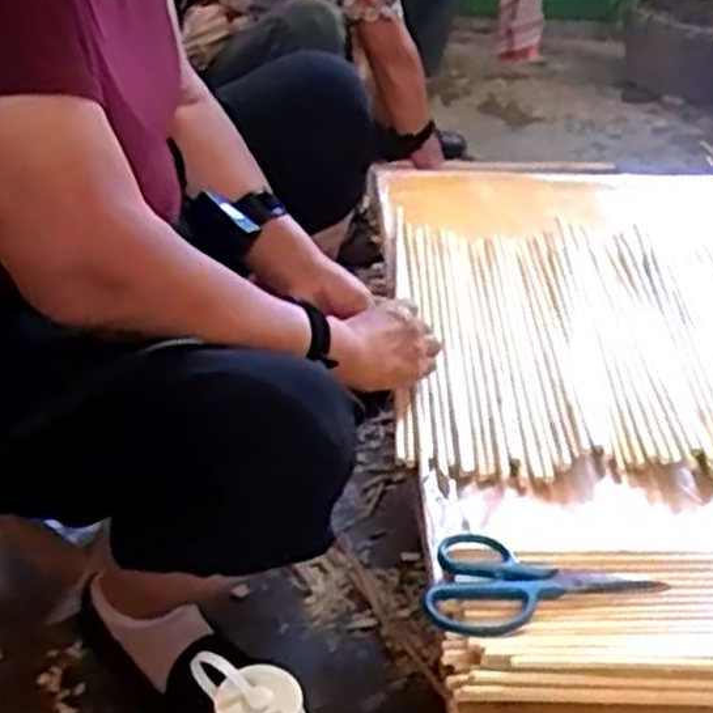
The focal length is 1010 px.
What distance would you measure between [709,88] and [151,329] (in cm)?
176.3

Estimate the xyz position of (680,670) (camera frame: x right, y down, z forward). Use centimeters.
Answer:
(21.5, 20.8, 65.0)

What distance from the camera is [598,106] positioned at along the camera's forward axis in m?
2.04

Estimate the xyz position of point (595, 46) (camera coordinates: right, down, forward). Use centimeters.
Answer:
(55.3, -71.4, 229.3)

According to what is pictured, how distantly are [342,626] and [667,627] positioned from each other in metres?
0.41

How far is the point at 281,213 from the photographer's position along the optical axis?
991 mm

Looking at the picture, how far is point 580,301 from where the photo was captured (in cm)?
105.3

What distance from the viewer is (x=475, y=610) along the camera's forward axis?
708mm

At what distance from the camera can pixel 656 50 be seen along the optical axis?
205.2 centimetres

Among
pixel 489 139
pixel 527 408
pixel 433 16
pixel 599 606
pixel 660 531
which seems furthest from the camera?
pixel 489 139

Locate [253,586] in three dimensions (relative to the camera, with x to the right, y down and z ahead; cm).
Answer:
(-10.6, 24.1, 106.1)

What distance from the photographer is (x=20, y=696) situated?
0.94 metres

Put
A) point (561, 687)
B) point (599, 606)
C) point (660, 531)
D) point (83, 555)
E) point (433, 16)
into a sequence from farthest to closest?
point (433, 16)
point (83, 555)
point (660, 531)
point (599, 606)
point (561, 687)

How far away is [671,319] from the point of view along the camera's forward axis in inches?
40.69

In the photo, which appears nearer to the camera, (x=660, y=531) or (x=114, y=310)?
(x=114, y=310)

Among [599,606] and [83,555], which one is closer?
[599,606]

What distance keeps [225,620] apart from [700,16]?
5.588 feet

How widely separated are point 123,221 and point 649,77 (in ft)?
5.59

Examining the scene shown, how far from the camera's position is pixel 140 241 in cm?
67.7

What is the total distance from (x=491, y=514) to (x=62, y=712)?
1.430 feet

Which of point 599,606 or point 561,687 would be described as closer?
point 561,687

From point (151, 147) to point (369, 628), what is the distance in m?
0.51

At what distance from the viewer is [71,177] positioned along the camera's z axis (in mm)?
645
